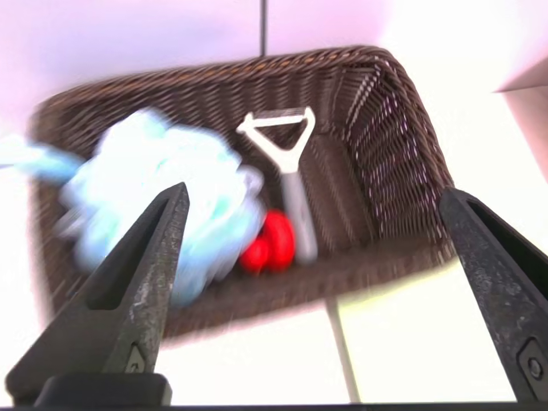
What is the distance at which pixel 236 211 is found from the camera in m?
0.270

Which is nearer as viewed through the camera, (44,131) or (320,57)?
(44,131)

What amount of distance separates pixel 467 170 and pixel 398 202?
0.435 ft

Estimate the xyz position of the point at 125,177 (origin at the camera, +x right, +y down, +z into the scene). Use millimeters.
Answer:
(-96, -18, 243)

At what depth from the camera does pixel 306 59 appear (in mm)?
312

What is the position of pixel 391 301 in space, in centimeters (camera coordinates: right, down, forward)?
(11.1, 9.1, 34.3)

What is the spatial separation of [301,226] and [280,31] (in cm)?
16.0

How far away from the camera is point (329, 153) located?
15.24 inches

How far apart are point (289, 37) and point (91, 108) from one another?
169 millimetres

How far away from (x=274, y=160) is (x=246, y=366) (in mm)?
184

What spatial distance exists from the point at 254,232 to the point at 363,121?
15.8 centimetres

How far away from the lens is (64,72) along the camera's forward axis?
28.4 centimetres

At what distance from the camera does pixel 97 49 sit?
0.889 feet

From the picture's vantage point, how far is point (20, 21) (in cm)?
23.9

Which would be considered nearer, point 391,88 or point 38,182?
point 38,182

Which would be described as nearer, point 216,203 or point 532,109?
point 216,203

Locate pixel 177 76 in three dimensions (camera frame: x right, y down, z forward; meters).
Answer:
(-0.077, -0.104, 0.299)

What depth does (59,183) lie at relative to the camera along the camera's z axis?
269 millimetres

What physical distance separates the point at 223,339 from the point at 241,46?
25.1 centimetres

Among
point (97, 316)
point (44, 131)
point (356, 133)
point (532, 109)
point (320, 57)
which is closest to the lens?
point (97, 316)

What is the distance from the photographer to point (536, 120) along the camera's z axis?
0.424 meters

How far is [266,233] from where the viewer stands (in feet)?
1.033

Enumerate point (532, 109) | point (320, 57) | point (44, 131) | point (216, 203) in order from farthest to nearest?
point (532, 109) → point (320, 57) → point (44, 131) → point (216, 203)
